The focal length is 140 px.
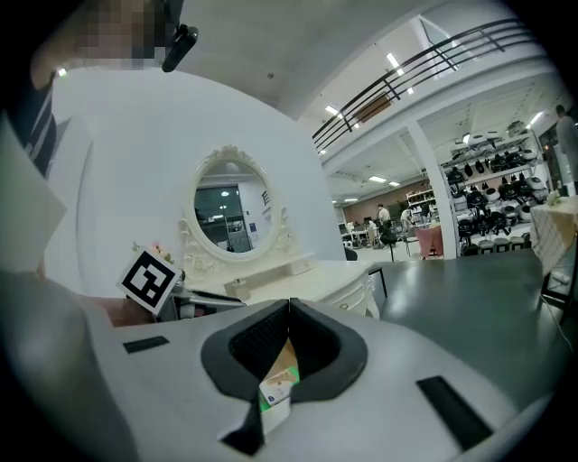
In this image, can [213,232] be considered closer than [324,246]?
Yes

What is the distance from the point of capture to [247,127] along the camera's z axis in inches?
33.60

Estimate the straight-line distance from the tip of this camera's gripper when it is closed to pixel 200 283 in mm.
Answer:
635

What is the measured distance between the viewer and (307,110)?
3620 millimetres

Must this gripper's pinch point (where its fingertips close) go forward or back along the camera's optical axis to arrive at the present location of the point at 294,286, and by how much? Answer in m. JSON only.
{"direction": "forward", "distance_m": 0.460}

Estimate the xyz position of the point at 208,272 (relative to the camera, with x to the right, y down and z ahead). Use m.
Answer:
(-0.398, 0.199, 0.596)

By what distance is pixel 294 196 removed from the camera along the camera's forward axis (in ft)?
3.16

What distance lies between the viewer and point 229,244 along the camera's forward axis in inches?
27.60

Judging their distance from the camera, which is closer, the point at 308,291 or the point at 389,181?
the point at 308,291

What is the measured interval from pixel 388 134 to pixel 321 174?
6.714 feet

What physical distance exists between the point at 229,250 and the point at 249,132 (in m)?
0.85

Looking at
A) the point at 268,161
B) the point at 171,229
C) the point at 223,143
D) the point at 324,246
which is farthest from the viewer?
the point at 324,246

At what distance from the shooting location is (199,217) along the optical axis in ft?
2.06

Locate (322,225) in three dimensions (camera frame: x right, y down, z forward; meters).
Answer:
(0.268, -0.050, 1.083)

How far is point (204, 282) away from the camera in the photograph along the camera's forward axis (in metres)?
0.56

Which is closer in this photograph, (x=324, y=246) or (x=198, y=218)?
(x=198, y=218)

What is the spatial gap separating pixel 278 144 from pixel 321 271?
3.196 ft

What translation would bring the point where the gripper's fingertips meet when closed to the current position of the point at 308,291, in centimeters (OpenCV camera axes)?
(7.6, 17.1, 37.2)

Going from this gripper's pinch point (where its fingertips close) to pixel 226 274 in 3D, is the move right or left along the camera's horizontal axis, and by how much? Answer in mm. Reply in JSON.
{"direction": "left", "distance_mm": 310}

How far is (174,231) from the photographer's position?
55.4cm

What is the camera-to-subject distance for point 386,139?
2.02 m

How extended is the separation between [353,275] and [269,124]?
125.3 cm

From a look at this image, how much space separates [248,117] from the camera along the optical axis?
87.8 cm

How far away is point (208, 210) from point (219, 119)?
2.244ft

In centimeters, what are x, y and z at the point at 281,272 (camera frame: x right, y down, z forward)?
(-4.8, 23.9, 76.3)

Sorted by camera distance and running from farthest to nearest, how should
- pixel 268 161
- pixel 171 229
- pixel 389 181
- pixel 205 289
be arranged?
pixel 389 181 > pixel 268 161 > pixel 171 229 > pixel 205 289

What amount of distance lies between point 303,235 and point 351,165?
3.36m
